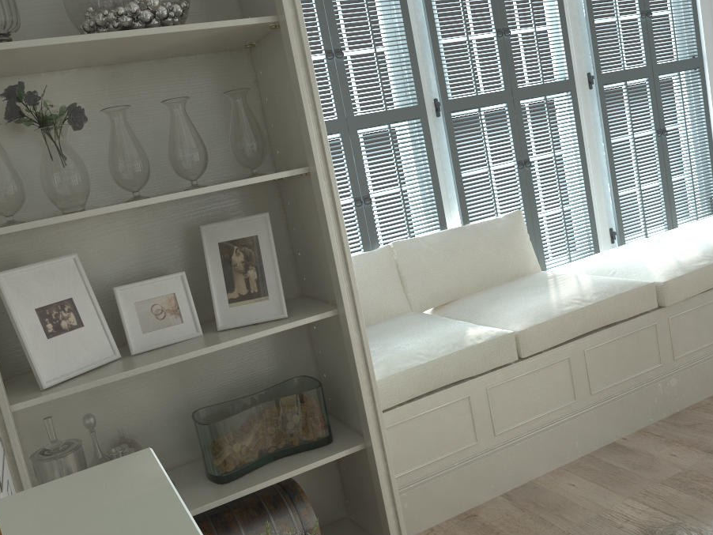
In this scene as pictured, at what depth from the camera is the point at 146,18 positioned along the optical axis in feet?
5.76

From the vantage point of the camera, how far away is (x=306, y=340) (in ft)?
7.59

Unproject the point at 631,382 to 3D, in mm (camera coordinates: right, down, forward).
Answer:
(1192, 496, 3038)

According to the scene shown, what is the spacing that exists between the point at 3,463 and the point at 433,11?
9.30ft

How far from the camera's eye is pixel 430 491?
103 inches

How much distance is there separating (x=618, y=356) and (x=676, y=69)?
2.03 metres

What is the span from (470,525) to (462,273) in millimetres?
1189

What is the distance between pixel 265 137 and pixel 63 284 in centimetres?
76

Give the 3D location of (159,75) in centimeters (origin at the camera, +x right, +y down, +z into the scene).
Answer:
(-58, -57, 206)

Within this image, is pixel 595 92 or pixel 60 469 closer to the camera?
pixel 60 469

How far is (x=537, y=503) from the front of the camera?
2.64 meters

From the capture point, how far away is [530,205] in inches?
145

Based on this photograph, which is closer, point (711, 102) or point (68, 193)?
point (68, 193)

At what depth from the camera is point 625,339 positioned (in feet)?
9.87

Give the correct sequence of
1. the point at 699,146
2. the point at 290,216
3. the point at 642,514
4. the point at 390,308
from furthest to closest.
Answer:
the point at 699,146, the point at 390,308, the point at 642,514, the point at 290,216

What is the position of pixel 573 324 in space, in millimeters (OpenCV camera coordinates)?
(886, 232, 2863)

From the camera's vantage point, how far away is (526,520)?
2543mm

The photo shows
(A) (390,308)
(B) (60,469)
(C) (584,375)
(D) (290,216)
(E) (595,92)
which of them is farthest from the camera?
(E) (595,92)

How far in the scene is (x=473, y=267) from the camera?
11.0 feet

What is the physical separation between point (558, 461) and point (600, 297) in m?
0.70

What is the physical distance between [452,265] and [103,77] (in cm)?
185

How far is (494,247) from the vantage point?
11.2ft

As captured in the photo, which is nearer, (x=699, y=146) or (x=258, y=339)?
(x=258, y=339)
